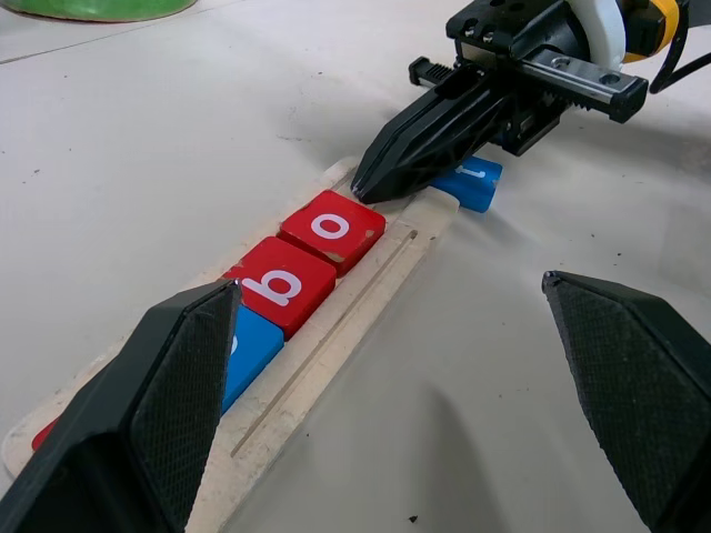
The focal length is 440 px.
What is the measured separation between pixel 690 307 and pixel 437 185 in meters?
0.114

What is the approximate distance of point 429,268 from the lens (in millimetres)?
174

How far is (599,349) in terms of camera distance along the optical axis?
8.1 centimetres

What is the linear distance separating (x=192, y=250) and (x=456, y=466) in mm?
121

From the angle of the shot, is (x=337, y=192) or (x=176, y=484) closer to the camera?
(x=176, y=484)

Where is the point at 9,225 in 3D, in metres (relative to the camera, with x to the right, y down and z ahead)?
(-0.137, -0.017, 0.168)

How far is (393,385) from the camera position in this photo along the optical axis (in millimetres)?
137

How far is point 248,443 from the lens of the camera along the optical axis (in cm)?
11.8

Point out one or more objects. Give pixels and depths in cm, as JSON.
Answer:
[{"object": "tray", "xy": [366, 289], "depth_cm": 16.0}, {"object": "blue block", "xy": [473, 185], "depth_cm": 19.8}]

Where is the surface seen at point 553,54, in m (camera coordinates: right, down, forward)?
(0.075, -0.082, 0.165)

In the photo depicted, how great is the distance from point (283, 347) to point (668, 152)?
0.844 feet

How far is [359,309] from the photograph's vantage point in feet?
0.505

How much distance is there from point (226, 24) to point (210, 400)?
0.332 metres

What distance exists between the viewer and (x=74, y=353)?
0.135m

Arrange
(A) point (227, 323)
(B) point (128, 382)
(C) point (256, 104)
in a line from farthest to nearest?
(C) point (256, 104), (A) point (227, 323), (B) point (128, 382)

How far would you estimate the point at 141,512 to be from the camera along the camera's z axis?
0.202ft

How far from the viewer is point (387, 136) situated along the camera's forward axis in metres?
0.189

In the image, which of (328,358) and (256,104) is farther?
(256,104)
